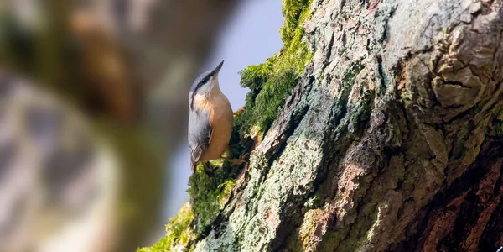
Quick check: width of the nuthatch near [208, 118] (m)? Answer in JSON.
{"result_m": 0.049}
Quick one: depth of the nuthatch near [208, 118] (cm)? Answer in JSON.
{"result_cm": 73.2}
